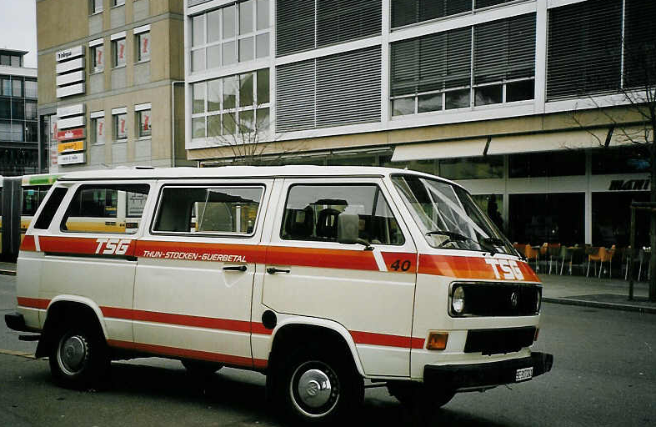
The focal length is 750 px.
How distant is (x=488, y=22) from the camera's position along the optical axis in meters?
22.0

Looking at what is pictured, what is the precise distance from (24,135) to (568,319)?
1207 cm

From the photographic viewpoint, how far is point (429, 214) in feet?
19.3

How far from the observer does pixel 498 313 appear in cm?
570

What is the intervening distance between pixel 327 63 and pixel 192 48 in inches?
334

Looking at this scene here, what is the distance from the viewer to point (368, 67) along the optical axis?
2528 cm

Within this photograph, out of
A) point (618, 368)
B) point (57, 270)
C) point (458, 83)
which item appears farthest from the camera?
point (458, 83)

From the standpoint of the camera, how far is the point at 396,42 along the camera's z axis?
24402 mm

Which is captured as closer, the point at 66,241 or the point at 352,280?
the point at 352,280

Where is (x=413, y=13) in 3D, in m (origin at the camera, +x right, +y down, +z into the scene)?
(2.74, -6.37, 23.88)

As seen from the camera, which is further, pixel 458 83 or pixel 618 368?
pixel 458 83

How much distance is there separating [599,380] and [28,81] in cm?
1033

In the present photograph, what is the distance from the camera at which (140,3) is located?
34.1m

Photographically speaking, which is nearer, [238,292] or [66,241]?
[238,292]

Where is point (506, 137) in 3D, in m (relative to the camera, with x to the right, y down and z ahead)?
(5.25, -2.24, 22.05)

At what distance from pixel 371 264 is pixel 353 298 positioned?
29 centimetres

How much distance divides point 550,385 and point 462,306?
113 inches

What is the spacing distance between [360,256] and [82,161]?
34.2 metres

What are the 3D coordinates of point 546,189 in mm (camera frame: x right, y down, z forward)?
(6604, -718, 22696)

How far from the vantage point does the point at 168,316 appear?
258 inches

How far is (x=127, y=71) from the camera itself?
34998mm

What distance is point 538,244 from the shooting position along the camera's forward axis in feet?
75.8

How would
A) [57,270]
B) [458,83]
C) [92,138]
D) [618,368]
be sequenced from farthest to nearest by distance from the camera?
[92,138] → [458,83] → [618,368] → [57,270]
